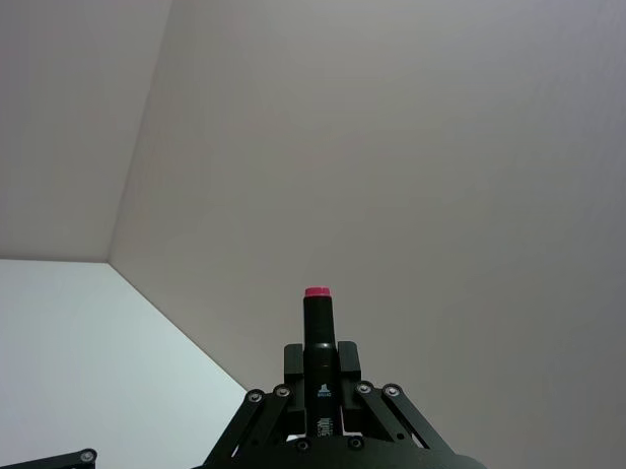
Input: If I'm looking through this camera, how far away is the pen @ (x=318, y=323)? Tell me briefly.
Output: Maybe 160mm.
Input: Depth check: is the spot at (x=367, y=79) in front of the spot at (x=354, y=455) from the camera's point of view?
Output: no
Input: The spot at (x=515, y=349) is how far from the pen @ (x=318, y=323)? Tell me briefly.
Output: Around 241mm, point to point.
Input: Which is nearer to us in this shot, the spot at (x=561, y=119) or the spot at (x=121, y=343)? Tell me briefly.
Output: Looks like the spot at (x=561, y=119).
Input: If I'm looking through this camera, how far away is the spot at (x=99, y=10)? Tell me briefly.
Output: Roughly 557mm.
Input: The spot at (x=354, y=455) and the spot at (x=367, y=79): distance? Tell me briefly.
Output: Best guess: 392mm.
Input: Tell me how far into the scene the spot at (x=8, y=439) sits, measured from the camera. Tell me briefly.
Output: Approximately 331mm.
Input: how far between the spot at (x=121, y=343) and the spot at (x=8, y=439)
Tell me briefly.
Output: Around 179mm.
